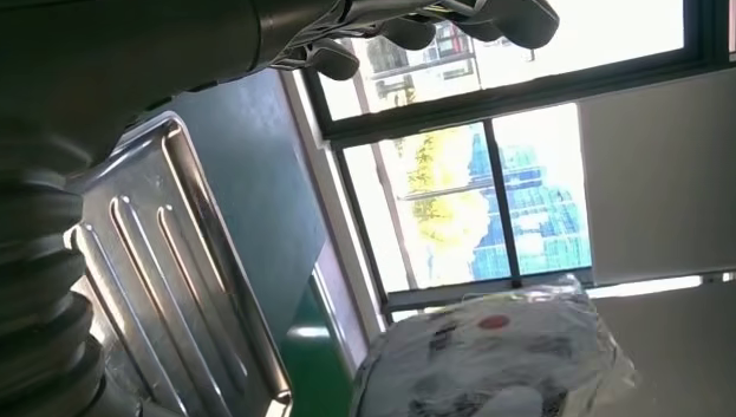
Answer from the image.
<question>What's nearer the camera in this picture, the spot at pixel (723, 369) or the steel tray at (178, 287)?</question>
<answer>the steel tray at (178, 287)</answer>
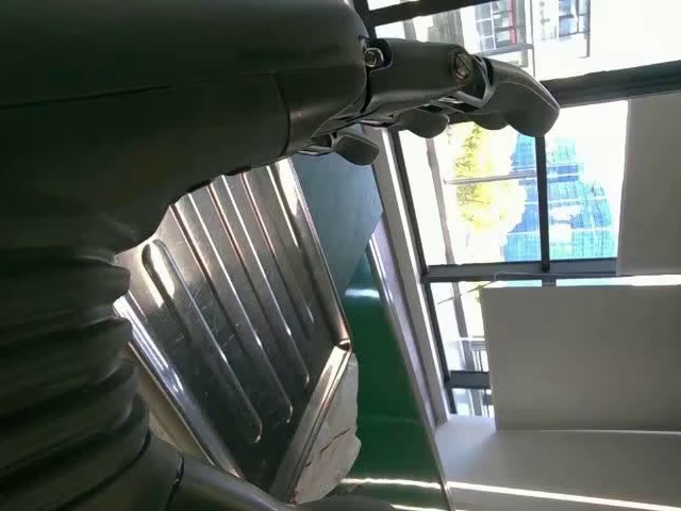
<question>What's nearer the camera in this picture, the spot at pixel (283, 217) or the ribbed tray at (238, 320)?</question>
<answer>the ribbed tray at (238, 320)</answer>
